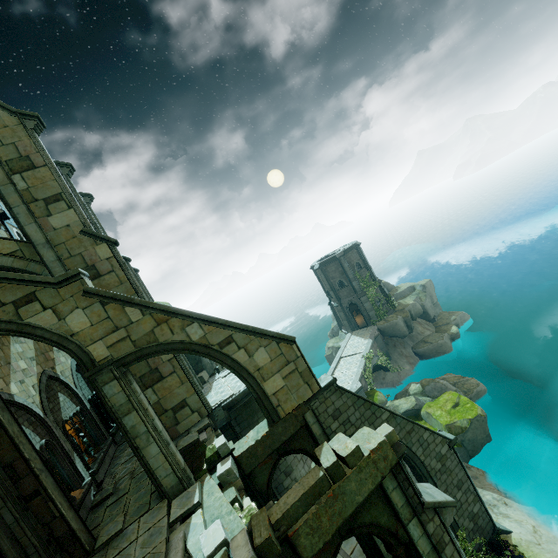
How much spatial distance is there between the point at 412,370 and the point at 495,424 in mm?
9630

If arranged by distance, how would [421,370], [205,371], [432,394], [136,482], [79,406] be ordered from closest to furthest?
1. [136,482]
2. [79,406]
3. [205,371]
4. [432,394]
5. [421,370]

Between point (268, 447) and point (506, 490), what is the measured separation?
16.1m

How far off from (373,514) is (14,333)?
10667 mm

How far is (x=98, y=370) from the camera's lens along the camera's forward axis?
8.29 metres

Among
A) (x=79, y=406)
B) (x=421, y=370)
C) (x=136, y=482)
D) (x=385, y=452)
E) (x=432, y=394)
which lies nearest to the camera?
(x=385, y=452)

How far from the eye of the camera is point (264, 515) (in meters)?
6.04

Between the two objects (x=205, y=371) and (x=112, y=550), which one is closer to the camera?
(x=112, y=550)

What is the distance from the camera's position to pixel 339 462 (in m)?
6.44

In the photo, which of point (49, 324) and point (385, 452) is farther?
point (49, 324)

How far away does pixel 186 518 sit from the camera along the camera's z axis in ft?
26.5

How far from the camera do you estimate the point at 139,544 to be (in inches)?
292

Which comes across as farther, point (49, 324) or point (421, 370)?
point (421, 370)

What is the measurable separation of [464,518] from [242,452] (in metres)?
11.2

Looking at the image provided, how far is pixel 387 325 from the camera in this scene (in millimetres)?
32219

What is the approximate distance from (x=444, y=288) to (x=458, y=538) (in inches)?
2445

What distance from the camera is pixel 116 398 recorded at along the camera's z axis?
8.43m

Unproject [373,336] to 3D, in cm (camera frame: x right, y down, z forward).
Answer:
(1059, 639, 3122)

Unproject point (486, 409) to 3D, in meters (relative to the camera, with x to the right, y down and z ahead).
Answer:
(16.82, 10.58, 22.66)

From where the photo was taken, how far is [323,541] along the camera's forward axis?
6.03 m

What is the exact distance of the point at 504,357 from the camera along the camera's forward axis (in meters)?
33.8

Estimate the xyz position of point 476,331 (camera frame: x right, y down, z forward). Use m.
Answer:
(26.32, 7.03, 37.19)

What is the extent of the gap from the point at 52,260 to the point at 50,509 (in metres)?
8.86
